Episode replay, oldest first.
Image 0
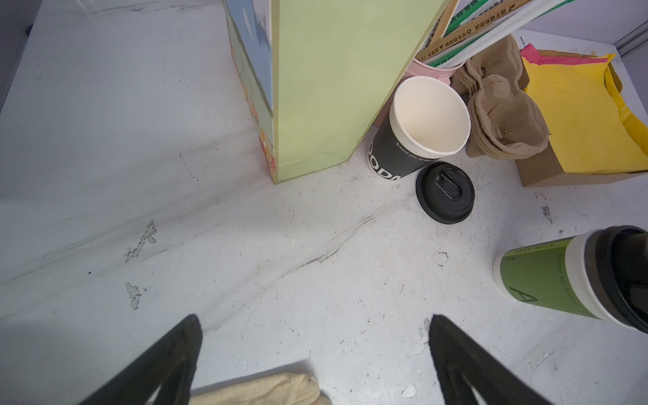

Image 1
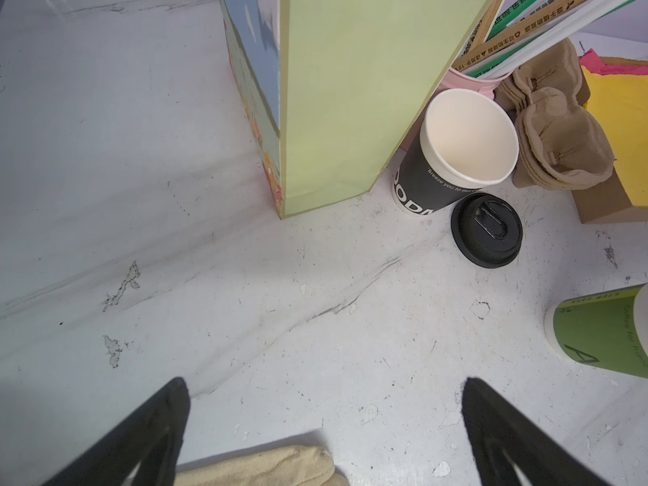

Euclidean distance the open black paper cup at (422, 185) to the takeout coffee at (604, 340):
22 centimetres.
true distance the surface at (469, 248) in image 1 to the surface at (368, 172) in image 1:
15 centimetres.
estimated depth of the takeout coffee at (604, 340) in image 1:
26 centimetres.
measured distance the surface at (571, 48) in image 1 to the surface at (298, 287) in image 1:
45 centimetres.
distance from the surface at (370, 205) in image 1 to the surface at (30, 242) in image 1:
34 centimetres.
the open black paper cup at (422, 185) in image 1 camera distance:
26 centimetres.
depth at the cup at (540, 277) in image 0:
26 centimetres.
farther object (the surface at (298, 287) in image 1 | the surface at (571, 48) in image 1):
The surface at (571, 48) in image 1.
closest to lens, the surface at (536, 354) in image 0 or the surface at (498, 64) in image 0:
The surface at (536, 354) in image 0.
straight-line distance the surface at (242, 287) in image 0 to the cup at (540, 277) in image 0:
34 centimetres.
